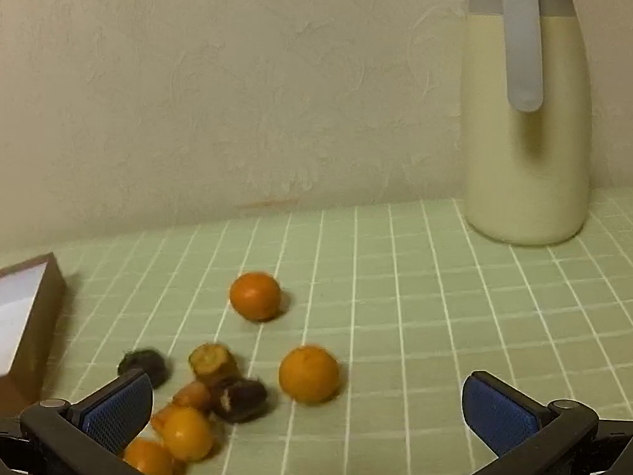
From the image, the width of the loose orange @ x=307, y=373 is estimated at 42 millimeters.
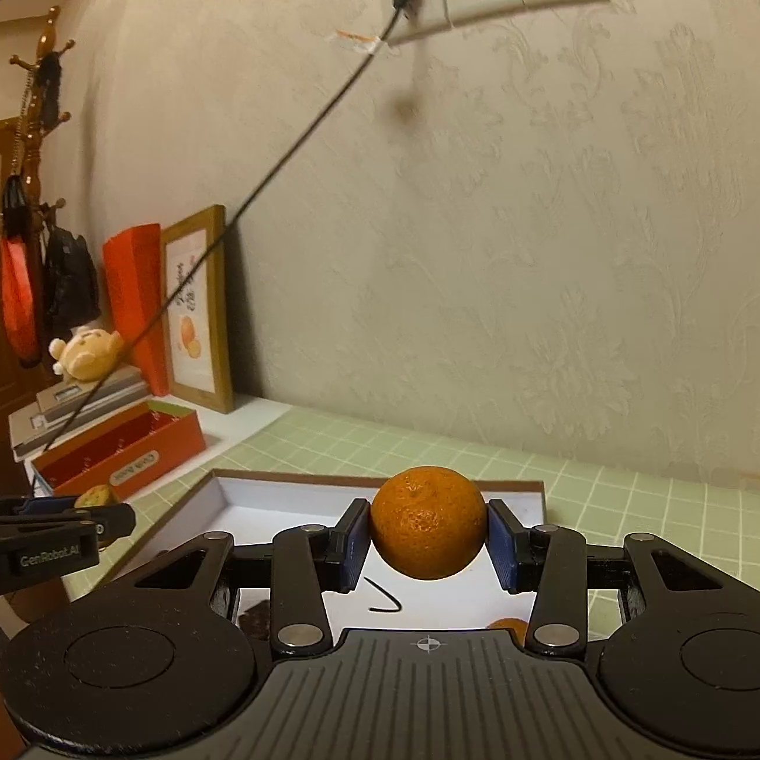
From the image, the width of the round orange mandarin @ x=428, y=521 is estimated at 33 millimeters.
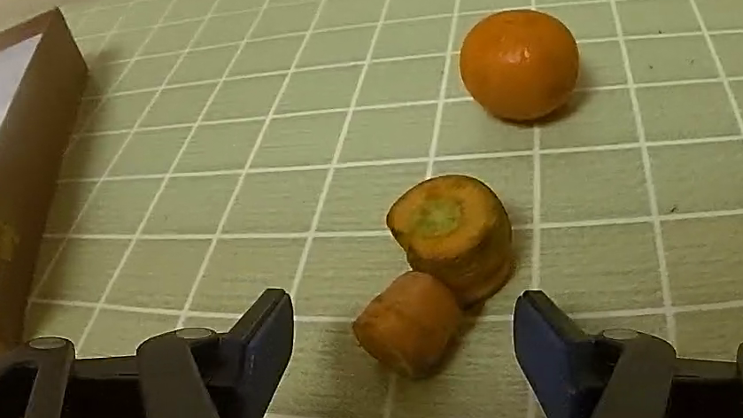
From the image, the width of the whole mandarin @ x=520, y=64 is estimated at 43 millimeters.
